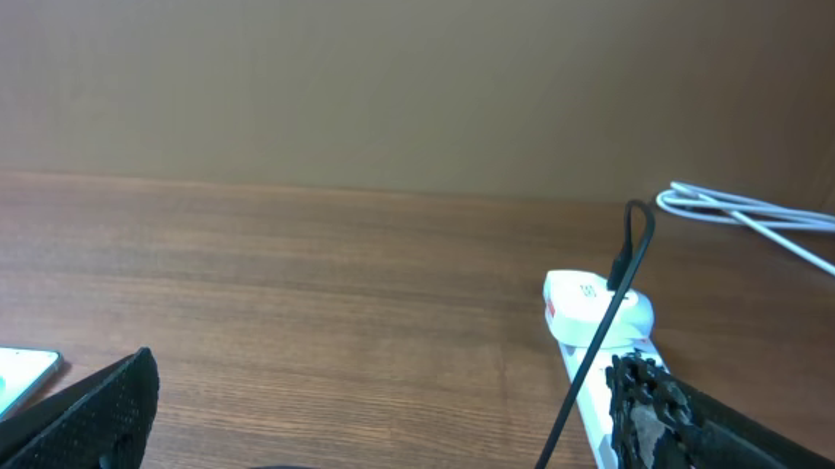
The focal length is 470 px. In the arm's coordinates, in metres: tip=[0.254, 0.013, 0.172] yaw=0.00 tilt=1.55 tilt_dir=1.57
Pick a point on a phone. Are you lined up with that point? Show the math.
Phone: pixel (0, 375)
Spot straight below the gripper: below the picture
Gap right in the picture ~ -0.262 m
Gap up in the picture ~ 0.169 m
Picture right, in the arm's axes = (cos(yaw), sin(yaw)) = (cos(0.00), sin(0.00)) = (1.000, 0.000)
Picture up, in the arm's axes = (-sin(yaw), cos(yaw)) = (0.000, 1.000)
Move = gap right * picture right + gap up * picture up = -0.262 * (1.000, 0.000) + 0.169 * (0.000, 1.000) = (-0.262, 0.169) m
Goal = tip + move = (0.254, 0.013) + (-0.262, 0.169) = (-0.008, 0.182) m
Length of the move = sqrt((-0.262)**2 + 0.169**2) = 0.312 m
Lined up (within 0.02 m)? 0.312 >= 0.02, so no
